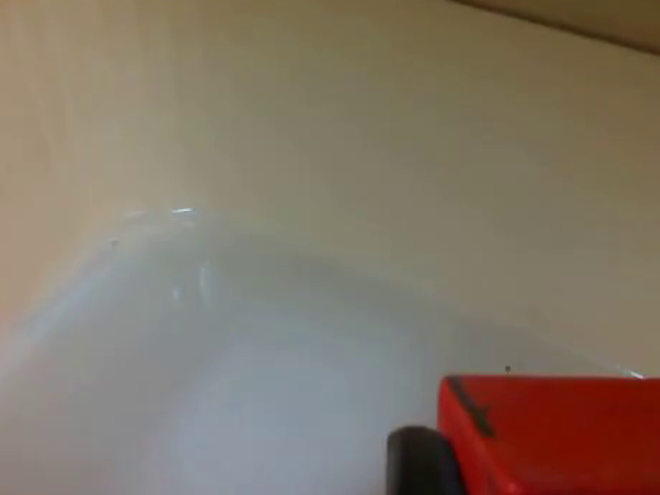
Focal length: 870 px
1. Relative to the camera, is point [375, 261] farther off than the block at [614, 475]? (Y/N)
Y.
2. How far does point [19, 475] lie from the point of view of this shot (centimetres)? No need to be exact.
I'd estimate 29 centimetres.
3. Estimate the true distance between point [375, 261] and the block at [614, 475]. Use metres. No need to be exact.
approx 0.27 metres
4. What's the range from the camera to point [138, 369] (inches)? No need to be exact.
About 13 inches.
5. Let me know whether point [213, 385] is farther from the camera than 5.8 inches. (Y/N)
Y.
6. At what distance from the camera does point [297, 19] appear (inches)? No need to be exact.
12 inches or so.
